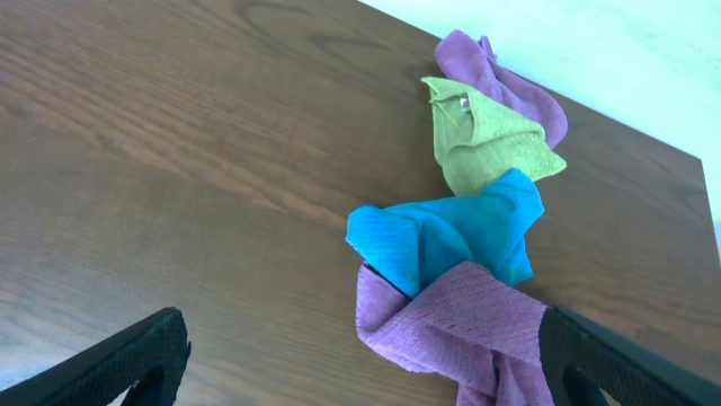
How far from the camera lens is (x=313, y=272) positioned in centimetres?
38.0

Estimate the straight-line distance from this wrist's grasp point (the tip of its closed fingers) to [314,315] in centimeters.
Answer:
28.5

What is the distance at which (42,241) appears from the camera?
1.054ft

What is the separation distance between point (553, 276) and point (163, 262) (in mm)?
450

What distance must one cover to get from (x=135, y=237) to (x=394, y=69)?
380 mm

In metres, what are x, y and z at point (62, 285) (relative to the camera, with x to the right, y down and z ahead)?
(-0.256, 0.073, 0.314)

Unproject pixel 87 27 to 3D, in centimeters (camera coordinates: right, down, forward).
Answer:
(-30.1, -19.4, 40.4)

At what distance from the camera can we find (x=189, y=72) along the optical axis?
42.0cm

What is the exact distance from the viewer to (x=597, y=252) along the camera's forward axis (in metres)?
0.497

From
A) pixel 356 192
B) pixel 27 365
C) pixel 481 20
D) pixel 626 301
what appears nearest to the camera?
pixel 27 365

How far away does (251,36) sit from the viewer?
0.462 metres

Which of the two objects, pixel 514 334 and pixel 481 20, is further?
pixel 481 20

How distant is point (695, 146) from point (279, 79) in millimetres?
694

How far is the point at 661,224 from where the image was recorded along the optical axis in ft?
1.812

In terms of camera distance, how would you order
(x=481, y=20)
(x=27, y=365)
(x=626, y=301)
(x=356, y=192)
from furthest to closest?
(x=481, y=20) → (x=626, y=301) → (x=356, y=192) → (x=27, y=365)

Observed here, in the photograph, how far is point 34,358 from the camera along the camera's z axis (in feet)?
0.960

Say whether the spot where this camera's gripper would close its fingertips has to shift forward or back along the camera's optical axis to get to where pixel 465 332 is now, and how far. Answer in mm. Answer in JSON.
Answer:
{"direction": "forward", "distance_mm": 243}

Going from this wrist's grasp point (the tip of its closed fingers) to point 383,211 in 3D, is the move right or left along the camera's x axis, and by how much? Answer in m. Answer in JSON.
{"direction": "right", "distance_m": 0.028}

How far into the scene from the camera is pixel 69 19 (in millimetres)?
401

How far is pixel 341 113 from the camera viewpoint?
46.0 centimetres

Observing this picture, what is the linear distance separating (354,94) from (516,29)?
266 millimetres

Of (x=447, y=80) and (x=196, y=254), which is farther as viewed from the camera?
(x=447, y=80)

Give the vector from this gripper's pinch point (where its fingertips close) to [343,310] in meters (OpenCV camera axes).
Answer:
(-0.014, 0.077, 0.280)

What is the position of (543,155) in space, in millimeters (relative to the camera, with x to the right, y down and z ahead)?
(229, -57, 447)

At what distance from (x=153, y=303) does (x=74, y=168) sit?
0.154m

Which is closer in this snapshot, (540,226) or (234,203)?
(234,203)

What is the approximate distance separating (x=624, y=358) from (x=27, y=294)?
1.338ft
